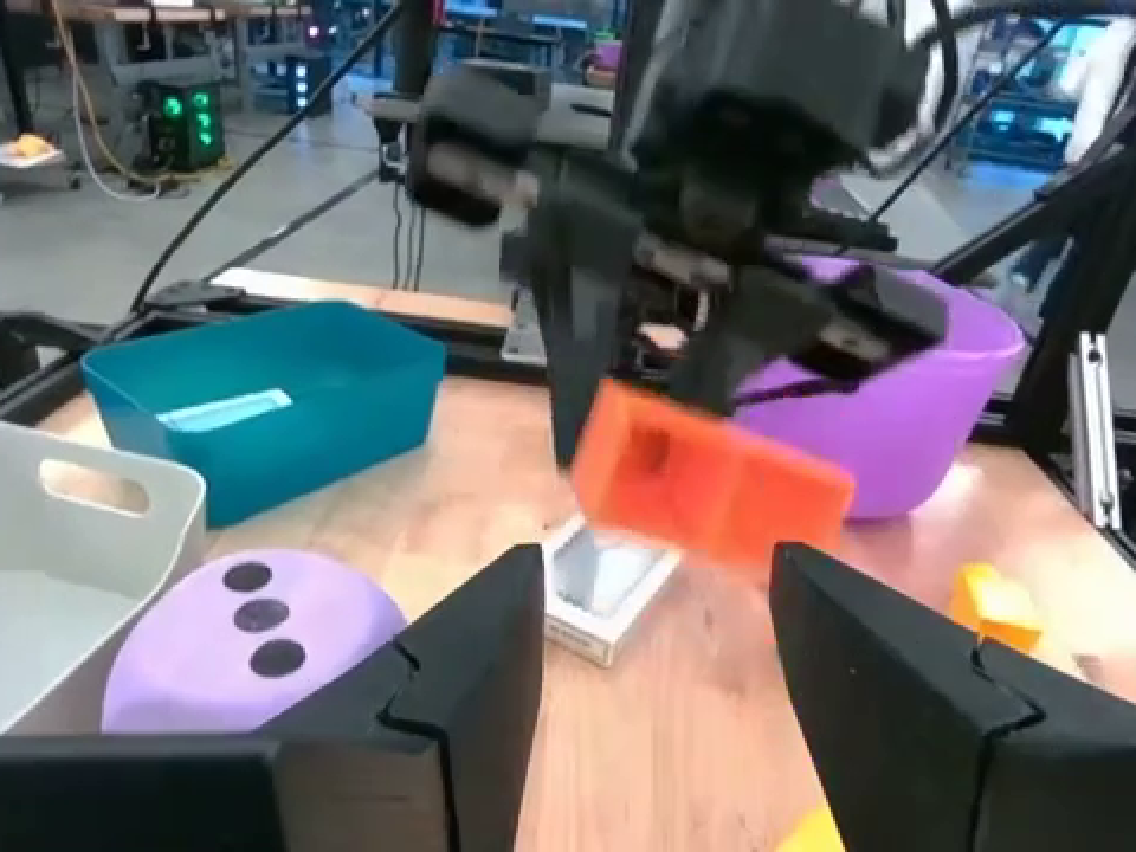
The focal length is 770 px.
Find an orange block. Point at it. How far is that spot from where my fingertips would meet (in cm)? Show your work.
Where the fingertips would meet: at (652, 568), depth ~ 11.0 cm
Orange block: at (682, 481), depth ~ 19.4 cm
Ahead = object depth - fingertip depth = 19.4 - 11.0 = 8.4 cm
Right of the fingertips ~ 1.6 cm
Down from the fingertips ~ -0.7 cm
Distance = sqrt(ahead**2 + right**2 + down**2) = sqrt(8.4**2 + 1.6**2 + (-0.7)**2) = 8.6 cm
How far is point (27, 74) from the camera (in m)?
3.799
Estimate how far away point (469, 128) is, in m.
0.223
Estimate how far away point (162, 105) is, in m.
4.165
